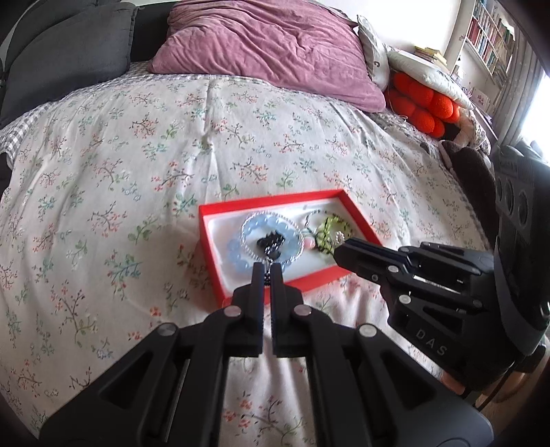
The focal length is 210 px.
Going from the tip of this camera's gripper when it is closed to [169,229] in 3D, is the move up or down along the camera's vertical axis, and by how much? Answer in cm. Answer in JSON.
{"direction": "up", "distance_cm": 2.0}

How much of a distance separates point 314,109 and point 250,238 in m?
0.39

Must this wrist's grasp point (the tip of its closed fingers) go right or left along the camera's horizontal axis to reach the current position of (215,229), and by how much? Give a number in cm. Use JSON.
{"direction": "left", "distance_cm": 4.7}

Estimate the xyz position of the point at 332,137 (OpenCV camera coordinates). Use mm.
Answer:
(141, -170, 414)

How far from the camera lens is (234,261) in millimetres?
178

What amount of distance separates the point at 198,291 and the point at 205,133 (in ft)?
0.85

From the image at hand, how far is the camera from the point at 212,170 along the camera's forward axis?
0.29 meters

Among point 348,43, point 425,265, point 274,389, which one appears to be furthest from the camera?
point 348,43

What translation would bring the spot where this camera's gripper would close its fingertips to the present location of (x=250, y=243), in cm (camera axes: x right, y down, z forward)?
(-1.4, -1.0, 6.4)

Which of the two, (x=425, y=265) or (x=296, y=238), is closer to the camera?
(x=425, y=265)

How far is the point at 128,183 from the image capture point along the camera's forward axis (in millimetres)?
239

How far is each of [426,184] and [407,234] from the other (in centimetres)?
23.2

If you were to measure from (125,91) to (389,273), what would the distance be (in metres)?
0.55

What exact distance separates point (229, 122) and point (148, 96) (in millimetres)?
194

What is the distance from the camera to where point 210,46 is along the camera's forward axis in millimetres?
433

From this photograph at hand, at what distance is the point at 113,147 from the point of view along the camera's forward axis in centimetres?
27.4

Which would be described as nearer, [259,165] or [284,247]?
[284,247]

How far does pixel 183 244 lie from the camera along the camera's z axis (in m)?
0.21

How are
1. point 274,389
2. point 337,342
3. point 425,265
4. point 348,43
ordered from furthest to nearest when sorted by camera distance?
point 348,43 → point 274,389 → point 425,265 → point 337,342

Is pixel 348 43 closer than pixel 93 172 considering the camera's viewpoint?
No

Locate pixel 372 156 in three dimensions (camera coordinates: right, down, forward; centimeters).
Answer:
(24.6, -13.7, 42.9)

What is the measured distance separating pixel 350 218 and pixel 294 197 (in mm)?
78

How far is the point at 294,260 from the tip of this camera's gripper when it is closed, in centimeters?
6.6

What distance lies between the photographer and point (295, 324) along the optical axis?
7.4 cm

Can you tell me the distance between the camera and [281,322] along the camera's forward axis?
0.245 feet

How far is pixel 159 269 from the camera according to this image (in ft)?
0.61

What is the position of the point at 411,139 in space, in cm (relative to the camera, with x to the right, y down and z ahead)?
(47.2, -25.1, 53.2)
